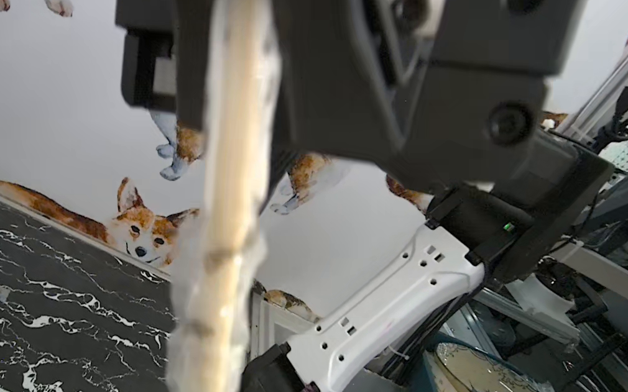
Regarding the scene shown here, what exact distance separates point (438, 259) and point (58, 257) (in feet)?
1.617

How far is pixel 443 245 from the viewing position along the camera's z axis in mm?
412

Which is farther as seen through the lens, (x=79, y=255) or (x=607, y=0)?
(x=607, y=0)

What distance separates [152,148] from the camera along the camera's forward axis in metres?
0.632

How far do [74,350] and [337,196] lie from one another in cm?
43.5

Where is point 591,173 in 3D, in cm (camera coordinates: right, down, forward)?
(17.9, -1.2, 35.0)

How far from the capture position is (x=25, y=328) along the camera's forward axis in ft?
1.387

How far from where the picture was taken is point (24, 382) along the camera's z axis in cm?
37.6

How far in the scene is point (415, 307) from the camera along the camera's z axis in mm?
409

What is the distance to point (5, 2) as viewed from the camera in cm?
52.6

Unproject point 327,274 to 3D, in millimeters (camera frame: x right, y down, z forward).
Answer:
(17, 127, 741)

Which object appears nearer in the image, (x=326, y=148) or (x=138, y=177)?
(x=326, y=148)

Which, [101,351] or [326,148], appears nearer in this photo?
[326,148]

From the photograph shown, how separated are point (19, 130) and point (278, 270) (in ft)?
1.606

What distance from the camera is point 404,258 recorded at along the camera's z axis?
16.80 inches

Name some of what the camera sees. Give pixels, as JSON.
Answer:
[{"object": "close chopsticks", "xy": [226, 247]}]

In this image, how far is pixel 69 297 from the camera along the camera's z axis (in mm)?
499

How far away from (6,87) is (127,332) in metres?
0.412
